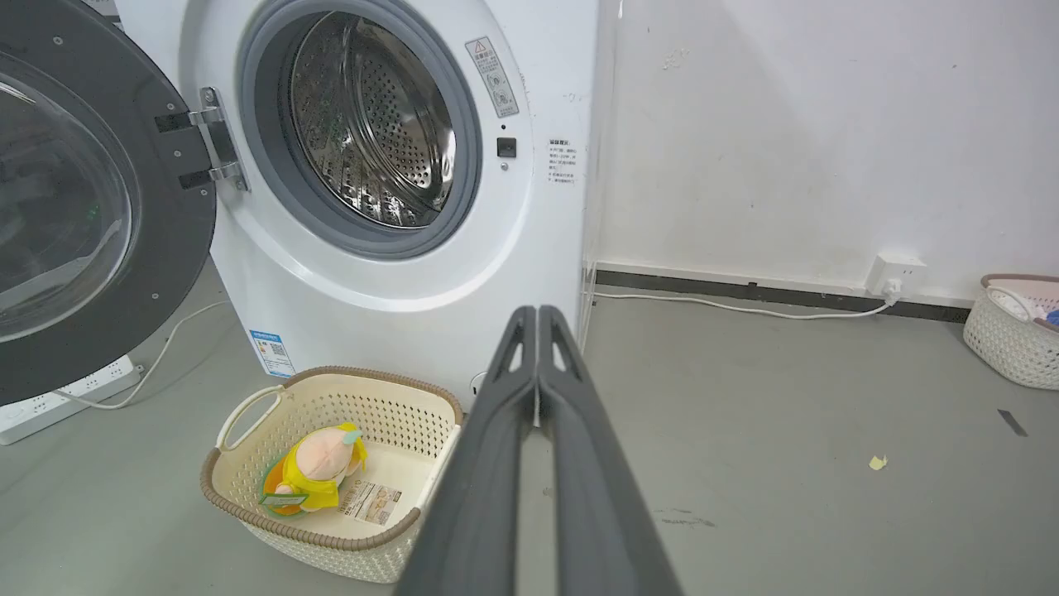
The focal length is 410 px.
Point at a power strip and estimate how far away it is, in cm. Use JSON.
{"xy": [108, 382], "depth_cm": 78.9}
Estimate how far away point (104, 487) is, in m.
0.618
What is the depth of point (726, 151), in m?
0.873
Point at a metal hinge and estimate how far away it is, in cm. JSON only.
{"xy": [208, 118], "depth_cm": 52.2}
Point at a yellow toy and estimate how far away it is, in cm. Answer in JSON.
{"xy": [325, 458], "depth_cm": 51.5}
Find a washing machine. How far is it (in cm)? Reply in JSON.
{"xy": [347, 139], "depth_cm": 69.3}
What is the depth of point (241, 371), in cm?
85.3
